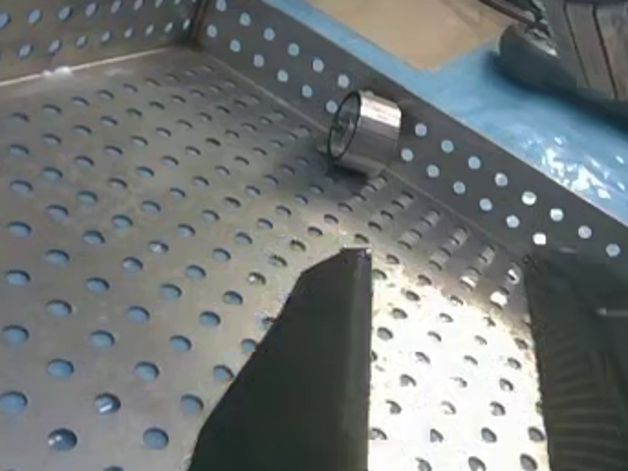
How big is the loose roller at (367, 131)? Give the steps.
True size ~ 3.6 cm
Endpoints: (354, 171), (379, 95)
Size in the image = sqrt((379 - 354)**2 + (171 - 95)**2) = 80 px
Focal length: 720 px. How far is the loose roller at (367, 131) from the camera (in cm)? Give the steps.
Depth = focal length * true size / size in the image = 720 * 3.6 / 80 = 32.4 cm
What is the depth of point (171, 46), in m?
0.35
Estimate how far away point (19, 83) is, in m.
0.26
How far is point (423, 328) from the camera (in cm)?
25.1
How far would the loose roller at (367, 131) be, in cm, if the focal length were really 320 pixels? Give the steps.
Depth = focal length * true size / size in the image = 320 * 3.6 / 80 = 14.4 cm
